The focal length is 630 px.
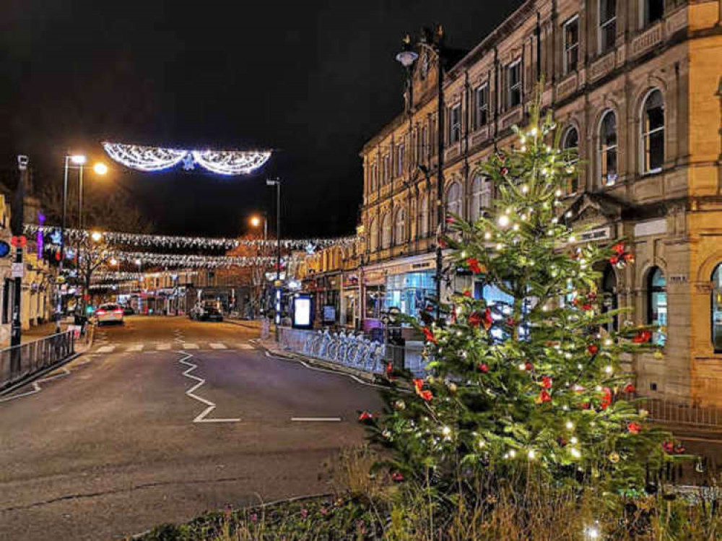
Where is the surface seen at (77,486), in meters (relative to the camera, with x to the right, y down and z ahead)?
(-3.51, 2.68, 7.77)

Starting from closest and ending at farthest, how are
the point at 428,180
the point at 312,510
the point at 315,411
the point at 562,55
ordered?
the point at 312,510 → the point at 315,411 → the point at 562,55 → the point at 428,180

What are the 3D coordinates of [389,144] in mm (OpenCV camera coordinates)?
(1758, -7787, 38625)

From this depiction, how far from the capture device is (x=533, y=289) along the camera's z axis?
5500mm

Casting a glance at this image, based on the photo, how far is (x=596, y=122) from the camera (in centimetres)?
1884

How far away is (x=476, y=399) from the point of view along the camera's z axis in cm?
531

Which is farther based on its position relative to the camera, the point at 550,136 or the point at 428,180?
the point at 428,180

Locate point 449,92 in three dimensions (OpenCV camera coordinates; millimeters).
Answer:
(4302, -8639, 30484)

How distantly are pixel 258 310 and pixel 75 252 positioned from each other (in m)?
23.4

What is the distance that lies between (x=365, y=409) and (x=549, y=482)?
362 inches

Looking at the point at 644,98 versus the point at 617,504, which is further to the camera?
the point at 644,98

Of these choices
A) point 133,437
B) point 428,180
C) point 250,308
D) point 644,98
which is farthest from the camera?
point 250,308

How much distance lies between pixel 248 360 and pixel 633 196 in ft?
50.2

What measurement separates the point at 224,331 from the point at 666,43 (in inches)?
1374

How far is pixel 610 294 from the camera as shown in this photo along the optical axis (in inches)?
237

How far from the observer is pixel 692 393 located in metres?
14.7

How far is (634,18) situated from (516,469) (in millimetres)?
15933

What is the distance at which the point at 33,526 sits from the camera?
250 inches

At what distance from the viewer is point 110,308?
53.2 meters

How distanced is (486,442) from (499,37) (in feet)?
75.2

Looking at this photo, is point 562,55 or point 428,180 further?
point 428,180

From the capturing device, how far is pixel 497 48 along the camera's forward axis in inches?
998

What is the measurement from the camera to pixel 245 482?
26.1 ft
